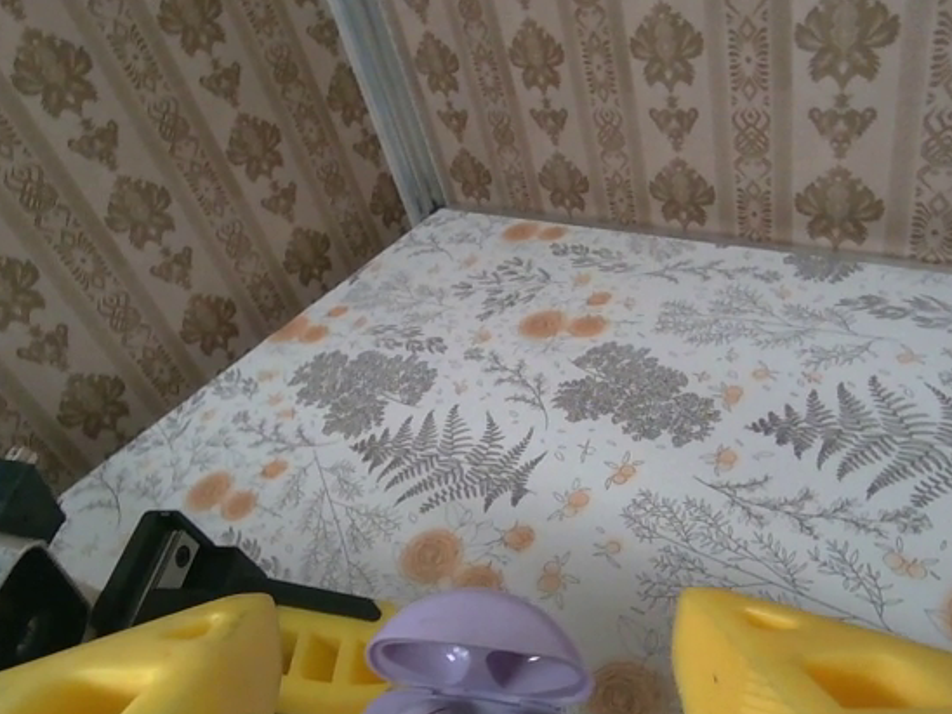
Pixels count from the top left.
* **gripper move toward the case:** Left 0.0 in, down 2.1 in and forward 1.0 in
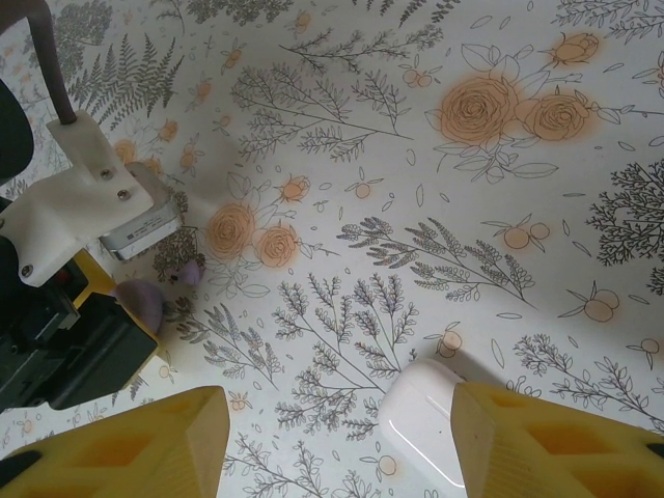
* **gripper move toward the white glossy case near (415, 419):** Right 1.4 in, down 2.9 in and forward 2.5 in
